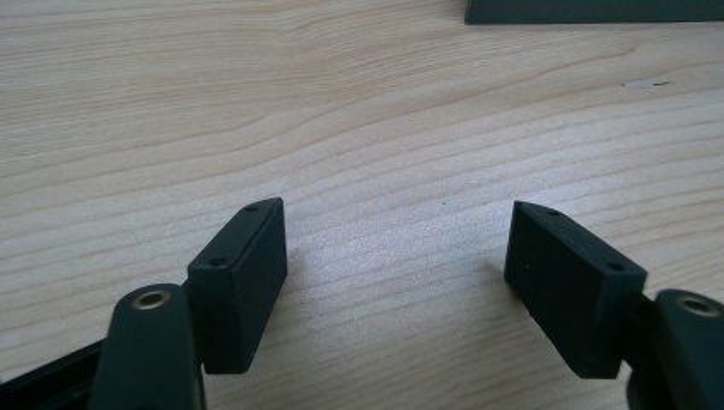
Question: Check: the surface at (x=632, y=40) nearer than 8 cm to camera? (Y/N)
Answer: N.

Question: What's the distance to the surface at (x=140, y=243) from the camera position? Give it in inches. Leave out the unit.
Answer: 4.4

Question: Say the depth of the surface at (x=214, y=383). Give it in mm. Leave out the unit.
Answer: 94

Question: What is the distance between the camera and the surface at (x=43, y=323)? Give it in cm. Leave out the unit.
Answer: 10.1

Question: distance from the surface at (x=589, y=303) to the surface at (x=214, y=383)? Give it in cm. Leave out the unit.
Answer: 8.8

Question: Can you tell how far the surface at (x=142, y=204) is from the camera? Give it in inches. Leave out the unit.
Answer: 4.7

